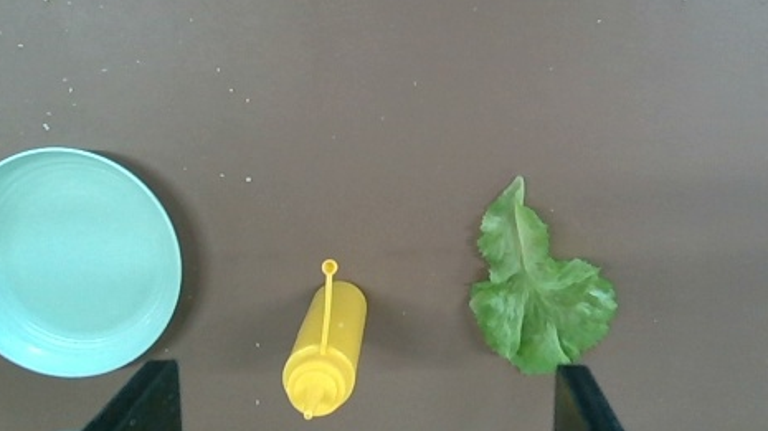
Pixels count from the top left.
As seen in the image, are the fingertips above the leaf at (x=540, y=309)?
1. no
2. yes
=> 1
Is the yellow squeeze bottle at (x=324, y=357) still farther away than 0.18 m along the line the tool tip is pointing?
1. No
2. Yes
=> 2
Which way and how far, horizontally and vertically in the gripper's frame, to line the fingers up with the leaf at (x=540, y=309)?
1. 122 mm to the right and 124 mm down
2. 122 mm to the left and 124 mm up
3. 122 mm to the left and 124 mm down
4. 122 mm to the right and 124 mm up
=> 1
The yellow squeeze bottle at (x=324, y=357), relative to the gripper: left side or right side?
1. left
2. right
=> 1
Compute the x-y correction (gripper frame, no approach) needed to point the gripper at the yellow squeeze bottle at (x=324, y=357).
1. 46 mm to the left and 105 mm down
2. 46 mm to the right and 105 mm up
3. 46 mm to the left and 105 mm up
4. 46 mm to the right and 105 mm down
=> 1
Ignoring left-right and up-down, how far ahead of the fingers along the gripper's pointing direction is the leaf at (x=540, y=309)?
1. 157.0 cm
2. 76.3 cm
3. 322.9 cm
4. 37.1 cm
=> 4
